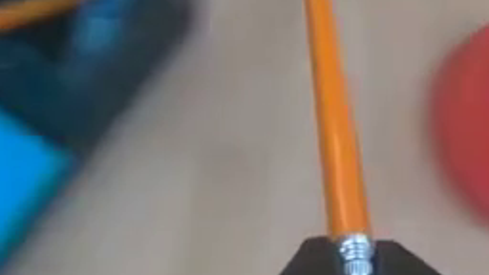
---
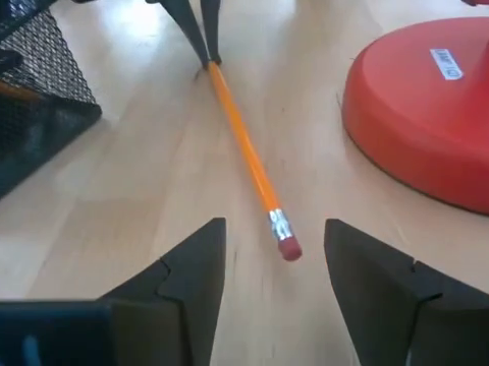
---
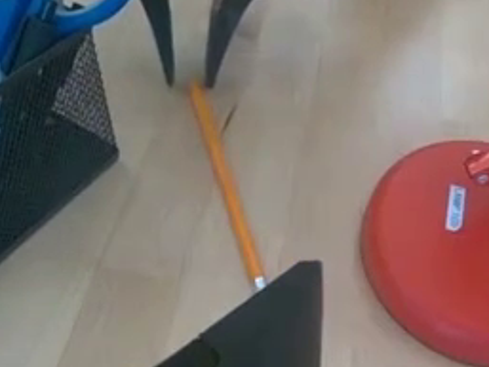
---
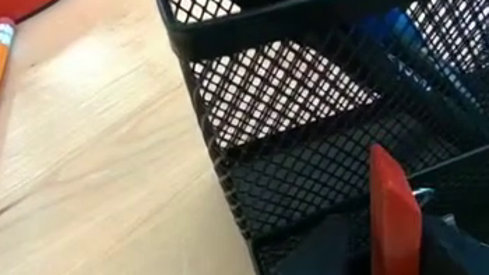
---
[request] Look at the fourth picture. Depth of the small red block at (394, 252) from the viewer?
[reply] 3.3 in.
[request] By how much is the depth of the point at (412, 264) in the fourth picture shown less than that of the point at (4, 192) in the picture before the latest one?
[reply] 9.7 in.
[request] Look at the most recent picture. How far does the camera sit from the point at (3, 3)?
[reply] 9.4 in.
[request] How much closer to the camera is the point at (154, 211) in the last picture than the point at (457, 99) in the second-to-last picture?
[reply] 11.0 in.
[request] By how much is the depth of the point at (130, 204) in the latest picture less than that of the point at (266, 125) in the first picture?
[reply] 8.1 in.
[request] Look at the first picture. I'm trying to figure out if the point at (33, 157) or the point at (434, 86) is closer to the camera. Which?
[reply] The point at (33, 157).
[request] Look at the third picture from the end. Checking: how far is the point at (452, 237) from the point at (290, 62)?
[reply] 6.7 in.
